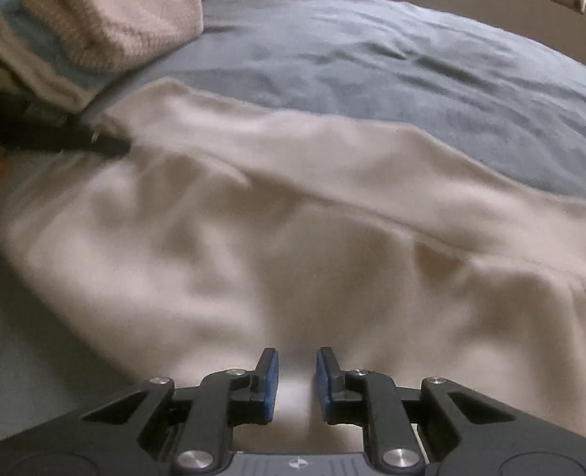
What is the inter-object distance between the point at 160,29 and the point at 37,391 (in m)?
0.520

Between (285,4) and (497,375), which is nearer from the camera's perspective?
(497,375)

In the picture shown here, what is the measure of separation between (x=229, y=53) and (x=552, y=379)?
52.9cm

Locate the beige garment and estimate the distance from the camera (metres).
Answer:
(281, 252), 0.192 metres

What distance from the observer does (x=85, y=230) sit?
216mm

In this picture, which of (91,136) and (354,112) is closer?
(91,136)

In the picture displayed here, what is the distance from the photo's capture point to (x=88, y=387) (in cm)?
15.6

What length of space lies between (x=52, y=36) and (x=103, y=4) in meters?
0.081

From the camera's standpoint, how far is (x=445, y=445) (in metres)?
0.065

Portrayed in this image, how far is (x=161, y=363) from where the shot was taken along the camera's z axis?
153 millimetres

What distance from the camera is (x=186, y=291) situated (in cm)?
18.0

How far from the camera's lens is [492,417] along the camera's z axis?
0.220 ft

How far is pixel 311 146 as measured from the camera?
0.234 meters

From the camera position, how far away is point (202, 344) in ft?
0.522

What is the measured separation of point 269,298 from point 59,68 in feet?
1.459

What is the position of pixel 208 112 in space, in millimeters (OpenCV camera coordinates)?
(-76, -114, 299)

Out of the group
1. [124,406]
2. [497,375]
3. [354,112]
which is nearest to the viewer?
[124,406]

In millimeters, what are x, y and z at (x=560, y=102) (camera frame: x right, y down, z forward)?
(392, -213, 382)
